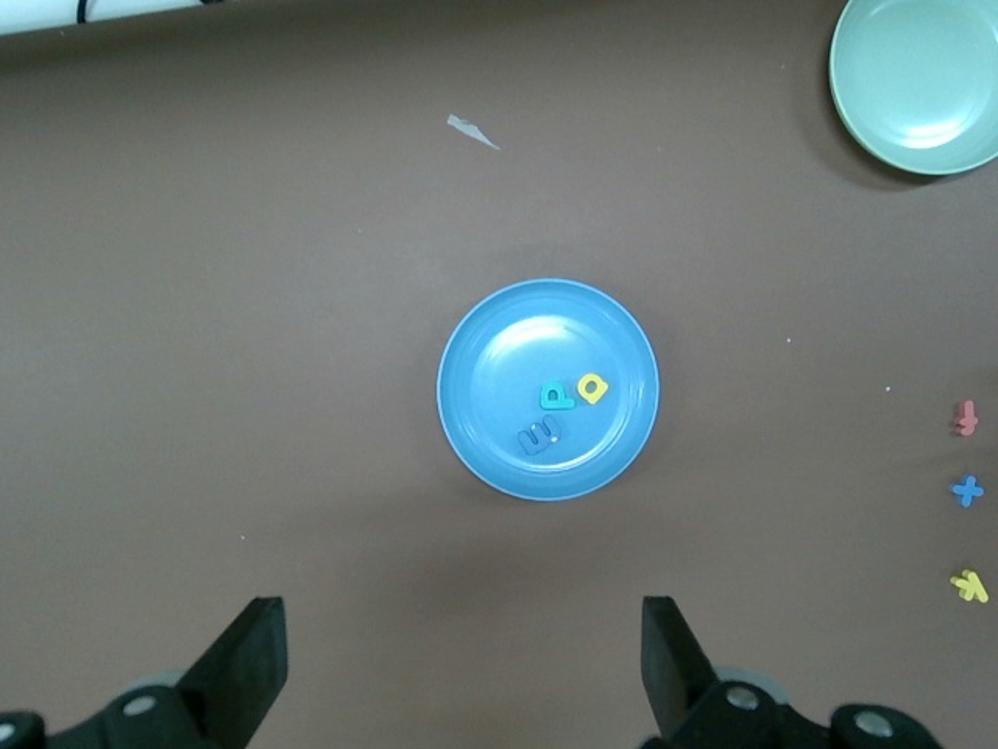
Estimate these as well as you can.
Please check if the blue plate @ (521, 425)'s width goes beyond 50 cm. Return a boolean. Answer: False
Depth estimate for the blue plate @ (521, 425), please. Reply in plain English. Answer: The distance from the camera to the blue plate @ (521, 425) is 55.2 cm.
